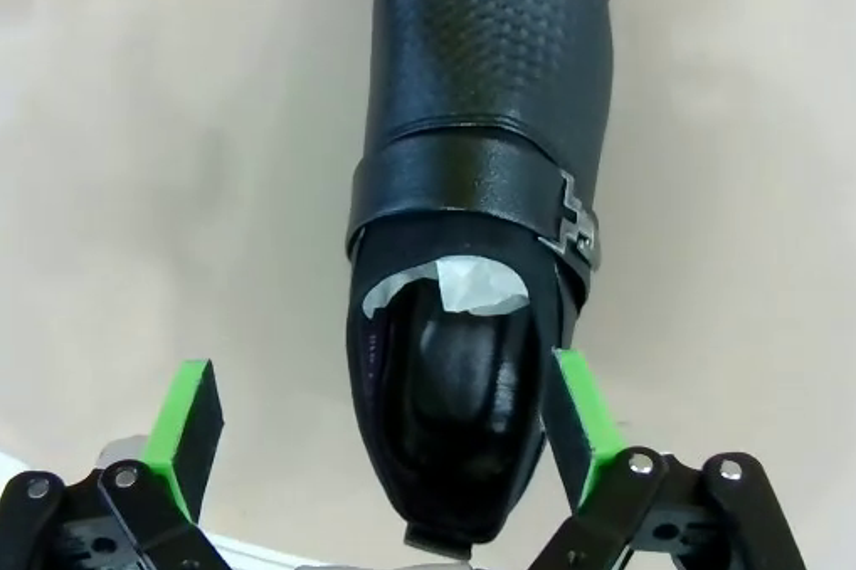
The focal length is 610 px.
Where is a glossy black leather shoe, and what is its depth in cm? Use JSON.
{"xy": [491, 81], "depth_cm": 16.8}
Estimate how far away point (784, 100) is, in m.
0.206
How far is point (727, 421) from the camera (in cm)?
24.4
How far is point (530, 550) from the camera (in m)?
0.289
